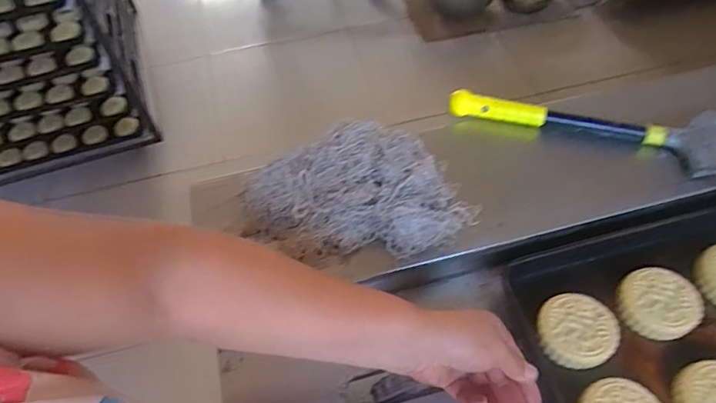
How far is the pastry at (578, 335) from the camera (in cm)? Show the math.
Opposite edges: (536, 330), (620, 330)
Actual size ≈ 8.2 cm
Size in pixels = 620 - 536 = 84 px
Focal length ≈ 510 px
Distance from the camera = focal length × actual size / size in pixels = 510 × 8.2 / 84 = 49.8 cm
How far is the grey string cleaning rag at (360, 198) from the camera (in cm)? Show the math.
Opposite edges: (243, 213), (479, 209)
Actual size ≈ 25.4 cm
Size in pixels = √((479 - 243)² + (213 - 209)²) = 236 px
Distance from the camera = focal length × actual size / size in pixels = 510 × 25.4 / 236 = 54.9 cm
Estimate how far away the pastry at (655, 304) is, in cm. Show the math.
Opposite edges: (616, 301), (704, 301)
Actual size ≈ 8.9 cm
Size in pixels = 704 - 616 = 88 px
Distance from the camera = focal length × actual size / size in pixels = 510 × 8.9 / 88 = 51.6 cm
